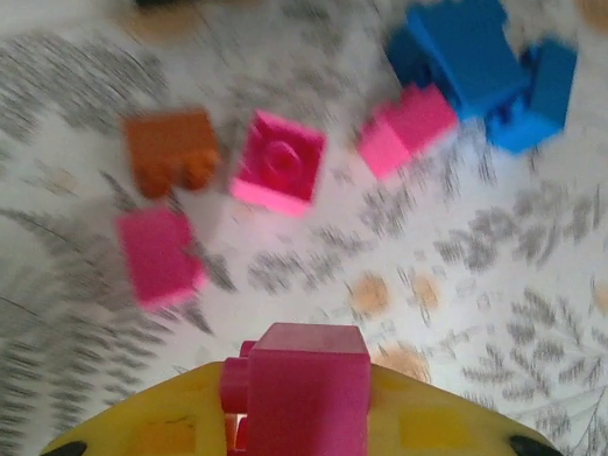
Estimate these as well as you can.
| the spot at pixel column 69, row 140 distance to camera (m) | 0.18 |
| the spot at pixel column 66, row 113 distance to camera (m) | 0.18 |
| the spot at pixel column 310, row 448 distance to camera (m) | 0.07 |
